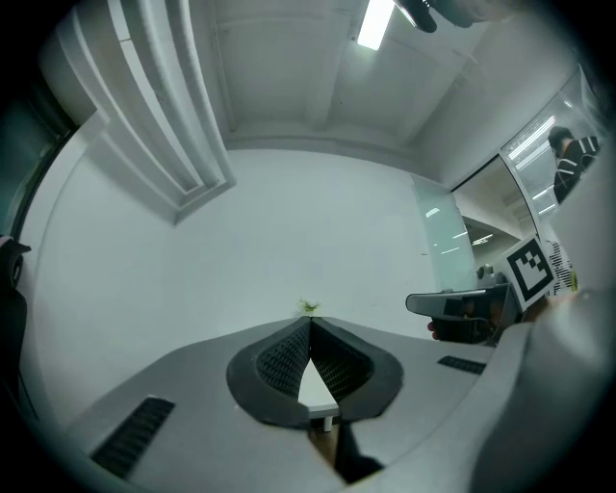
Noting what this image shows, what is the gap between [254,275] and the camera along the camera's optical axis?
98.3 cm

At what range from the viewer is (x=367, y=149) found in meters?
1.75

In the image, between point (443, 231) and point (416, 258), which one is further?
point (443, 231)

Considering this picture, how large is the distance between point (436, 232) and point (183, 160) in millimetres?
2574

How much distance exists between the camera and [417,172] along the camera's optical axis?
1765 millimetres

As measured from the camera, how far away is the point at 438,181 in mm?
1761

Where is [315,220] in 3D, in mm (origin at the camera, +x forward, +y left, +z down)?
(1168, -54, -207)

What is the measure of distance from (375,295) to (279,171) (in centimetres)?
137.8

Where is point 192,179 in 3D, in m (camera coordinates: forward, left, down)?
(1.101, 1.102, -0.629)

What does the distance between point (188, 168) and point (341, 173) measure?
4.766 ft

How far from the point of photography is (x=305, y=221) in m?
1.15

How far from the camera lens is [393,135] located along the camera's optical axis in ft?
6.65

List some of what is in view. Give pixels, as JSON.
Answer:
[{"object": "table", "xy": [317, 391]}]

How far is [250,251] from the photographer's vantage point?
1.03 meters

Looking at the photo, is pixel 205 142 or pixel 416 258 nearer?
pixel 205 142

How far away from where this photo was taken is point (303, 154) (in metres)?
1.41

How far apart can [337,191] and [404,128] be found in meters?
2.12

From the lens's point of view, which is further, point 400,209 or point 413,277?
point 400,209
